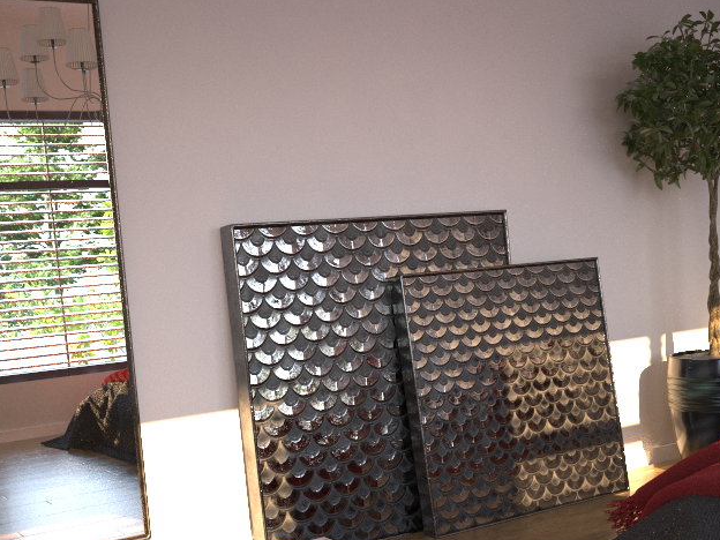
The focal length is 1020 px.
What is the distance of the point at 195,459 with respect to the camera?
3659 mm

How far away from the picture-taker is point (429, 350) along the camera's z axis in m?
3.95

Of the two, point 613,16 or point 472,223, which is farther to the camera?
point 613,16

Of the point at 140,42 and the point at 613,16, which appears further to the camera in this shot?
the point at 613,16

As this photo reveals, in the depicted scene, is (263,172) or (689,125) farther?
(689,125)

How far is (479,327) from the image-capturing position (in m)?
4.09

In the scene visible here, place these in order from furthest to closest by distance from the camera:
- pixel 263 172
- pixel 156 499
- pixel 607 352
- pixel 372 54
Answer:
pixel 607 352, pixel 372 54, pixel 263 172, pixel 156 499

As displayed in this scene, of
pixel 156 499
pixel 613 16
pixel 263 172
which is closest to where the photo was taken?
pixel 156 499

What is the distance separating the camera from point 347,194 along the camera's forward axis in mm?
4009

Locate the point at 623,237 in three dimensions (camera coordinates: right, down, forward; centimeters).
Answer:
(122, -15, 476)

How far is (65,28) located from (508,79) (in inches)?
73.5

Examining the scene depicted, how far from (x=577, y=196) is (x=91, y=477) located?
245 centimetres

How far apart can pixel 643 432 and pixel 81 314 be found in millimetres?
2733

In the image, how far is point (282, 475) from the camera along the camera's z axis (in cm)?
368

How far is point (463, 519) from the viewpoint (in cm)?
391

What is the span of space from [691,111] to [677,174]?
35cm

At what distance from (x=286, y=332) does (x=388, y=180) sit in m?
0.78

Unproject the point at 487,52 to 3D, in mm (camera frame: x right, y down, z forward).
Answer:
(533, -903, 4368)

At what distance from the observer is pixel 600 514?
4014 millimetres

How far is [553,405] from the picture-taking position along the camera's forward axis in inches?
166

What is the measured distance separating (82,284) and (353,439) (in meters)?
1.15

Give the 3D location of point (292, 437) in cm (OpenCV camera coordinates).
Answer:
(-25, 62, 372)

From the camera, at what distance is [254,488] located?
3657mm
